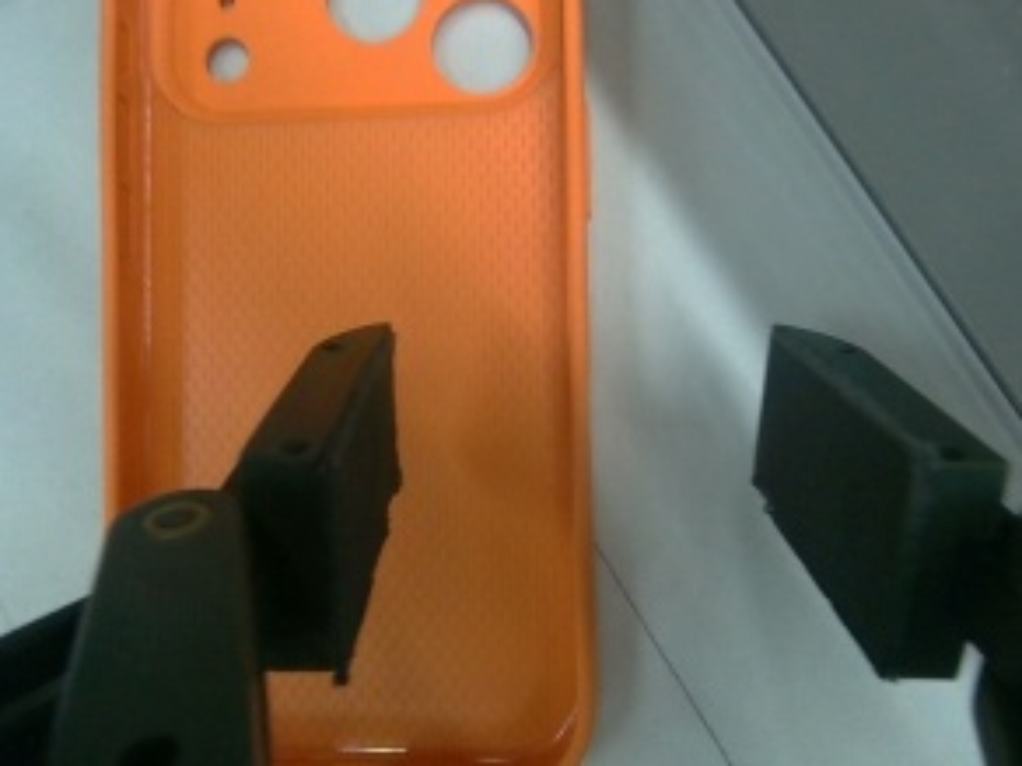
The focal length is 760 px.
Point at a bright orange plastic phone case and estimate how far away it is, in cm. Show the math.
Pixel: (337, 197)
Endpoints: (106, 344), (586, 344)
Span in the image = 586 - 106 = 480 px
Physical span ≈ 7.6 cm
Depth = focal length * physical span / span in the image = 760 * 7.6 / 480 = 12.0 cm
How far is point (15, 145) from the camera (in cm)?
13.2
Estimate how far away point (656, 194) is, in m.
0.12
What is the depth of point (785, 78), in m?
0.12
